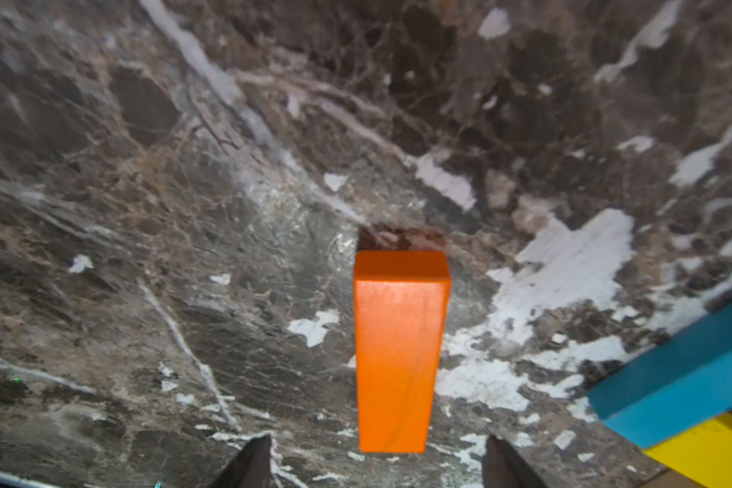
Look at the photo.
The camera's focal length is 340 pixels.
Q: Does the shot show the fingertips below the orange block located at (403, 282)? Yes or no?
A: yes
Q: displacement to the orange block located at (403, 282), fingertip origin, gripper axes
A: right: 0.8 centimeters; up: 3.9 centimeters; forward: 2.5 centimeters
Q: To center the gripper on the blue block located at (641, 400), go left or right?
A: right
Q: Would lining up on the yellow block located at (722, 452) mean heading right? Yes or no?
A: yes
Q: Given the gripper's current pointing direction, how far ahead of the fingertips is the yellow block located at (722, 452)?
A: 3.1 centimeters
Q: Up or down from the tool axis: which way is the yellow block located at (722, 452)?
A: down
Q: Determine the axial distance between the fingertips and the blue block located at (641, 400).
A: 2.8 centimeters
